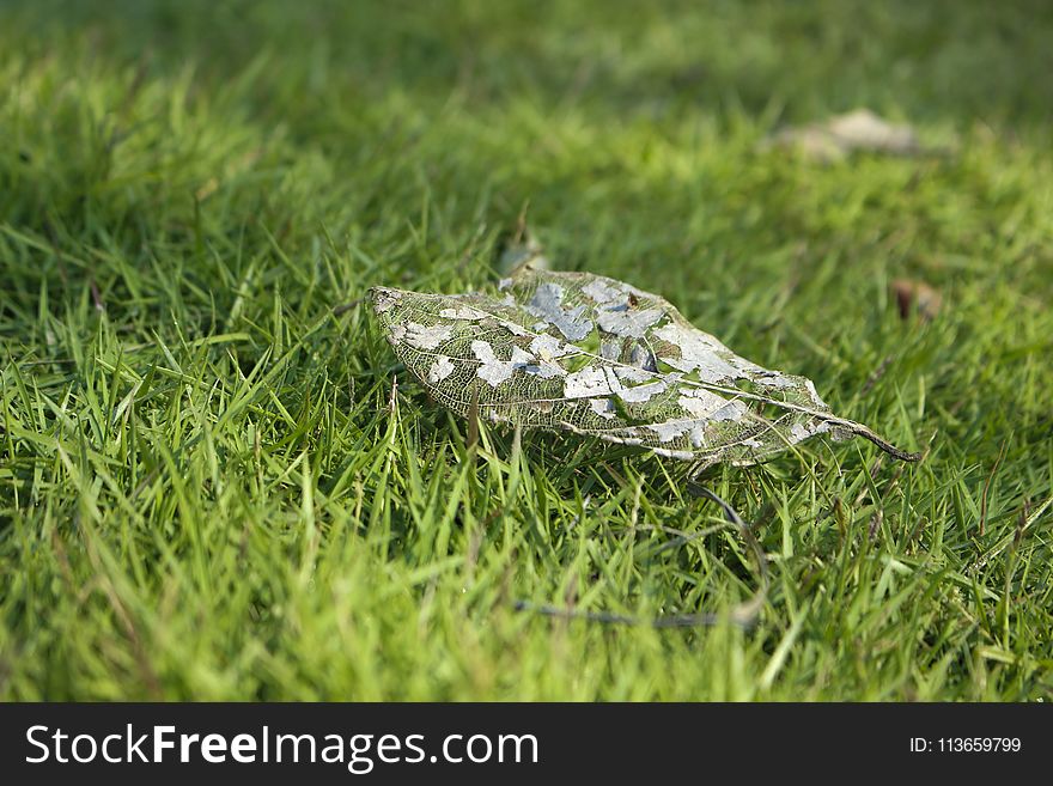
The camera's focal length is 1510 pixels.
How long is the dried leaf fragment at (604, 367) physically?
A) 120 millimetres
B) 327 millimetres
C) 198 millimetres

A)

